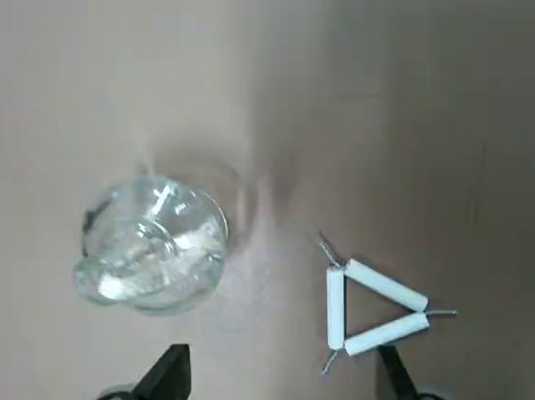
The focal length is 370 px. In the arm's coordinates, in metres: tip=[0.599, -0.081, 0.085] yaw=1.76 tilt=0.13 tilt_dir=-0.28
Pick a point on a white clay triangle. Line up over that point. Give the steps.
White clay triangle: pixel (372, 309)
Going straight down, the gripper lands at: (302, 279)
Gap right in the picture: about 0.046 m
Gap up in the picture: about -0.020 m
Picture right, in the arm's axes = (cos(yaw), sin(yaw)) = (cos(1.76), sin(1.76)) = (-0.188, 0.982)
Picture up, in the arm's axes = (-sin(yaw), cos(yaw)) = (-0.982, -0.188)
Move = gap right * picture right + gap up * picture up = 0.046 * (-0.188, 0.982) + (-0.020) * (-0.982, -0.188) = (0.011, 0.049) m
Target = tip + move = (0.599, -0.081) + (0.011, 0.049) = (0.610, -0.032) m
Distance to move = sqrt(0.011^2 + 0.049^2) = 0.050 m
Lined up to begin with (within 0.02 m)? 0.050 >= 0.02, so no
